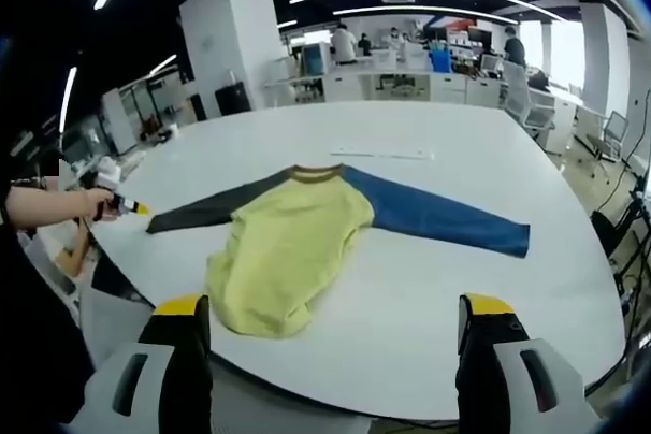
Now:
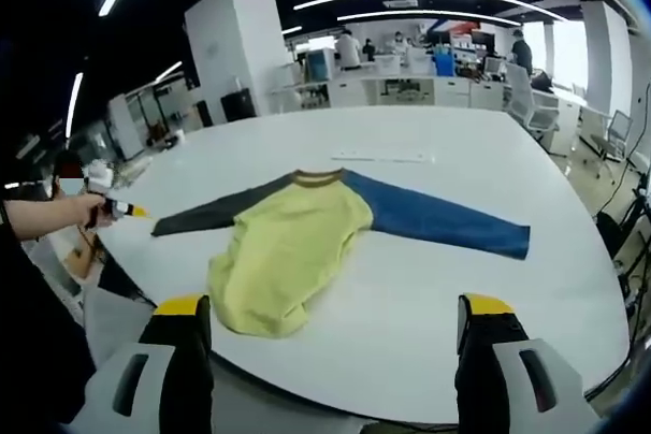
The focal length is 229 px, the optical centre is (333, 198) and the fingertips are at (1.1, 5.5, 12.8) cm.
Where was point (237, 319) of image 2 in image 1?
[238, 319]
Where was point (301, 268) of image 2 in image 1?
[302, 265]
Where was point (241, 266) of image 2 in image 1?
[240, 265]
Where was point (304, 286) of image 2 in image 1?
[307, 285]
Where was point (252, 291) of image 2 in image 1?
[253, 290]
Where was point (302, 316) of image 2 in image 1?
[305, 315]
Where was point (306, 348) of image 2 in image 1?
[309, 348]
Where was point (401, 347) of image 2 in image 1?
[404, 346]
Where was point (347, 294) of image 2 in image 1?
[349, 292]
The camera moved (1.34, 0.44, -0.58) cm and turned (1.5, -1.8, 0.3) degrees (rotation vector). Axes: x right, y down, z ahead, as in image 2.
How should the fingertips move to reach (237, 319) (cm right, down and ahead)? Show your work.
In image 1: (238, 319)
Lens distortion: too large to triangulate
Depth ~ 28.4 cm
Right of the camera ~ -14.1 cm
Down from the camera ~ 18.0 cm
From the fingertips = (right, down, depth) - fingertips = (-14.1, 18.0, 28.4) - (1.1, 5.5, 12.8) = (-15.2, 12.5, 15.6) cm
Between the fingers? no
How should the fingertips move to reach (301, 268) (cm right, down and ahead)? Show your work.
In image 1: (302, 265)
Lens distortion: small
Corrected for the turn = (302, 265) rotated by (-1.5, 1.8, -0.3) degrees = (309, 271)
Parallax in x = 309 - 301 = 8 px, too small to triangulate
Depth ~ 34.6 cm
Right of the camera ~ -5.0 cm
Down from the camera ~ 10.9 cm
From the fingertips = (right, down, depth) - fingertips = (-5.0, 10.9, 34.6) - (1.1, 5.5, 12.8) = (-6.1, 5.4, 21.8) cm
Between the fingers? no
